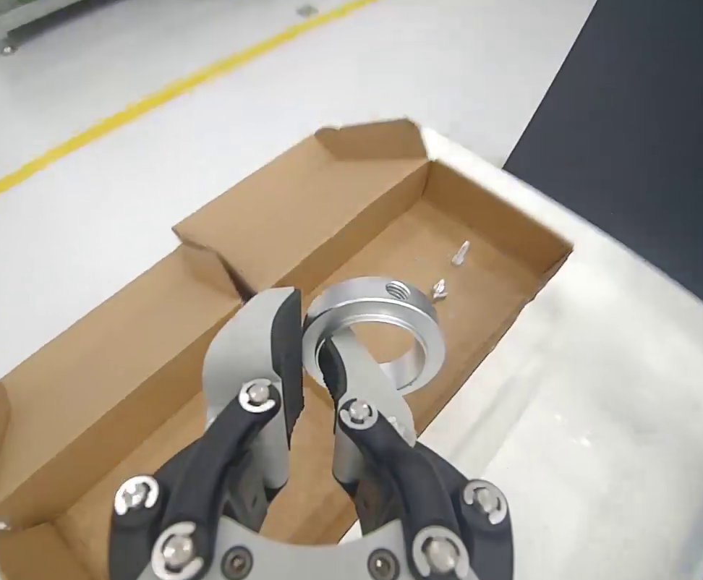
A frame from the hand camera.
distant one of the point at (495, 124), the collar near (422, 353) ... point at (495, 124)
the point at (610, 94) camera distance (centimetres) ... 93
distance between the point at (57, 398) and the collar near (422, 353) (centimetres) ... 45
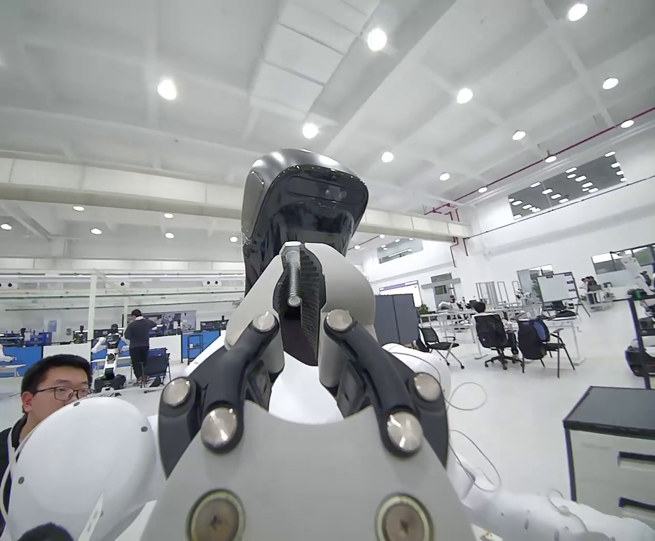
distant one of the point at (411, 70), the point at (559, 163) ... point at (559, 163)
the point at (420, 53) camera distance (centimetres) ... 319
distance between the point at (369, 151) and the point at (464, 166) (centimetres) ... 247
